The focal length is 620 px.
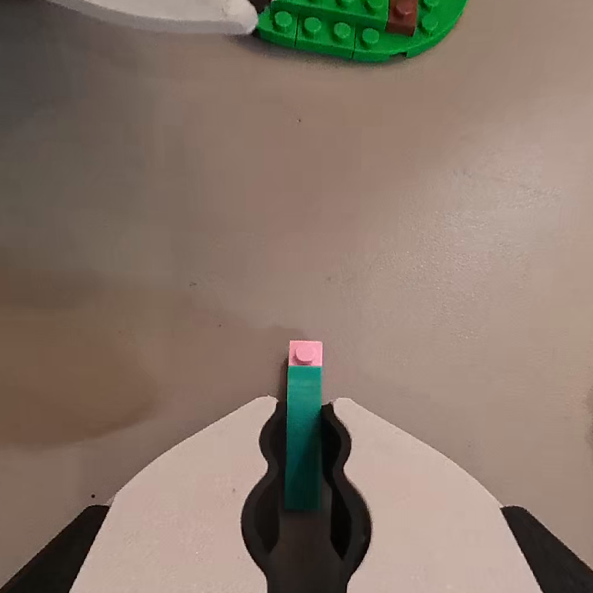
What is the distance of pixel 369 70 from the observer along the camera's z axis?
19.4 centimetres

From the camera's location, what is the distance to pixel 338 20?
19.3 cm

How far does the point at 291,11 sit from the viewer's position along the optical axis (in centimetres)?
19.2

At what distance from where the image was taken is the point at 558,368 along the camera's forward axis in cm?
15.7

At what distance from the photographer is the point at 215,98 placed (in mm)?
186

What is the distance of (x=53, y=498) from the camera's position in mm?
136

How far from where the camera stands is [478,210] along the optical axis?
176 mm
